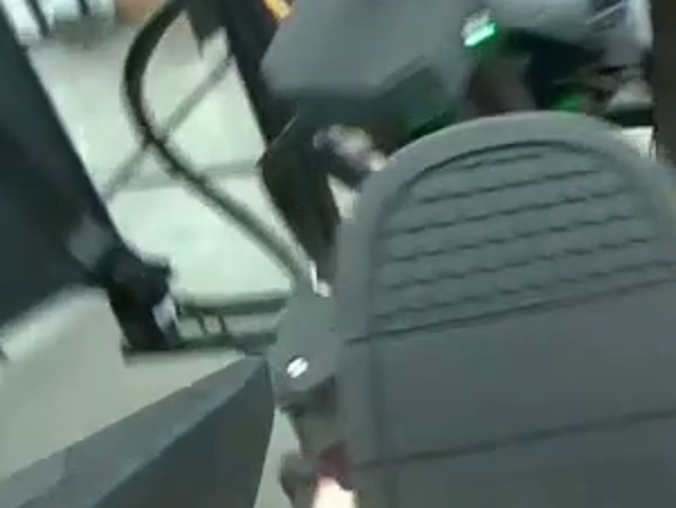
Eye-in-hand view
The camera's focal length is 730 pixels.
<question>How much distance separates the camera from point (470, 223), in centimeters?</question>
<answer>9.4 cm.</answer>
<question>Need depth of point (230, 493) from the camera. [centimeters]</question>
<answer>9.3 cm.</answer>
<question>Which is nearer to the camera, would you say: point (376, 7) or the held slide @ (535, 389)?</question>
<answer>The held slide @ (535, 389).</answer>
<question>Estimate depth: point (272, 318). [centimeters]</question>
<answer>85.5 cm.</answer>
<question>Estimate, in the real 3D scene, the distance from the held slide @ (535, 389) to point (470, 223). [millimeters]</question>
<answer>23 mm.</answer>
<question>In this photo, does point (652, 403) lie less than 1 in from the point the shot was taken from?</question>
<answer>No.</answer>
